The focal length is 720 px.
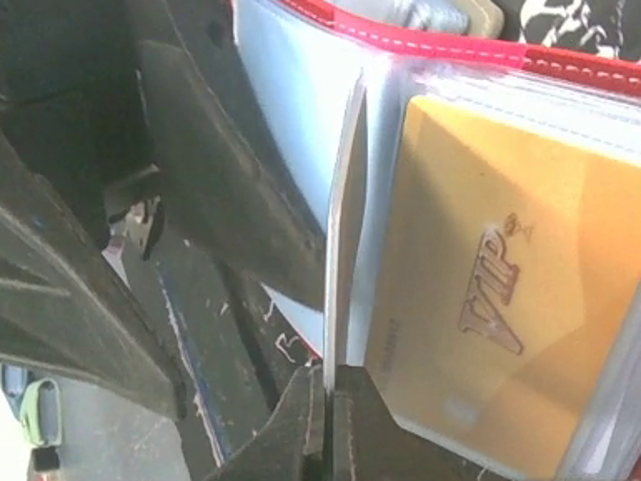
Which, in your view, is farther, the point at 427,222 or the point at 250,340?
the point at 250,340

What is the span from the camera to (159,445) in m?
0.52

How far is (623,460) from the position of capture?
0.503ft

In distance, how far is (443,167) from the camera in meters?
0.15

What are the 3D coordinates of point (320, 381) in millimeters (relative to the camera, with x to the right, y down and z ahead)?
(0, 25, 127)

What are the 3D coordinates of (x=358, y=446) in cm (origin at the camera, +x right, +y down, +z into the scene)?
(0.5, 2.7, 9.4)

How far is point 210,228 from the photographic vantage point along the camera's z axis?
0.21 metres

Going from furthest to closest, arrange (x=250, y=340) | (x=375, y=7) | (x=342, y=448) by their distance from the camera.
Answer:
(x=250, y=340), (x=375, y=7), (x=342, y=448)

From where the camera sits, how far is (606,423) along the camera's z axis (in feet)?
0.49

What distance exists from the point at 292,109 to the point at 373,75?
3.6 cm

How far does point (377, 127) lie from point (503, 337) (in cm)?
5.2

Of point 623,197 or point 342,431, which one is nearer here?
point 342,431

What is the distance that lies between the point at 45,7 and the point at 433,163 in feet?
0.36

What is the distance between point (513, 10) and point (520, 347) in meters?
0.12

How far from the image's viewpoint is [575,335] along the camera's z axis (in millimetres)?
146

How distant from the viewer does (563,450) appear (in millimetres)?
156

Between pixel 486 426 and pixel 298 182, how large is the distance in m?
0.08

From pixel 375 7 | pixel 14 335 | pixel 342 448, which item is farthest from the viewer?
pixel 375 7

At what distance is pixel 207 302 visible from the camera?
1.455 ft

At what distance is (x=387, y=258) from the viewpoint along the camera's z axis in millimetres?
162

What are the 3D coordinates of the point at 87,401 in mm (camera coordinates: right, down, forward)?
(-232, 162, 717)

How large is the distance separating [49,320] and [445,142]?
10.2 centimetres
